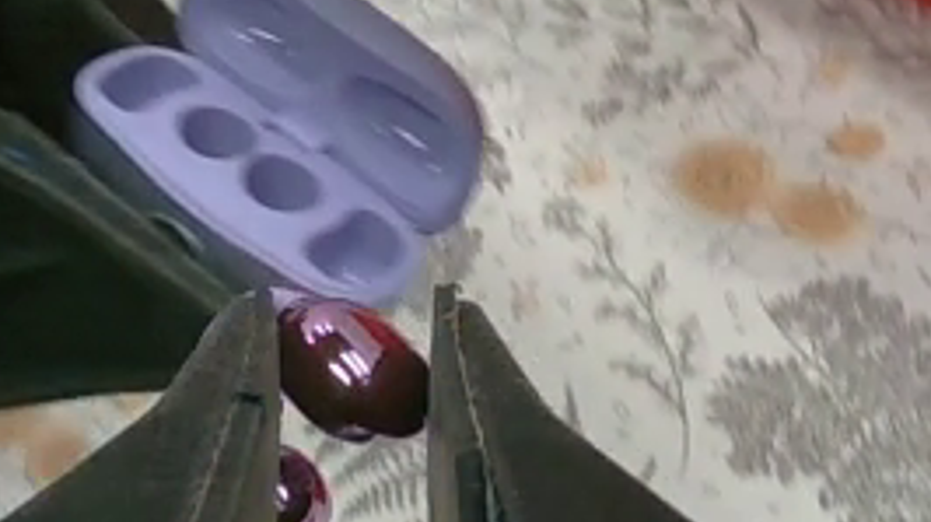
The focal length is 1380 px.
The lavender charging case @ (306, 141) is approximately 2.1 inches in width.
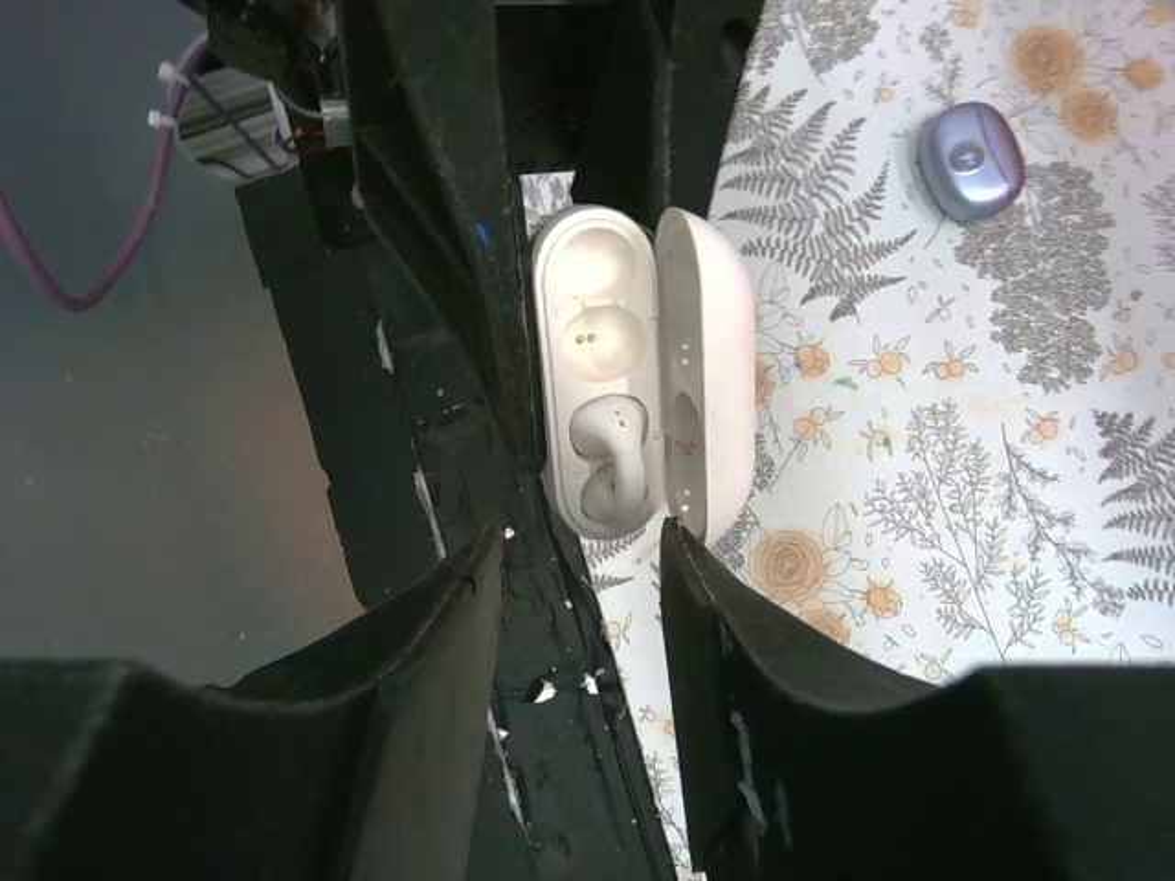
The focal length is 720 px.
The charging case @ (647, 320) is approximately 1.5 inches in width.
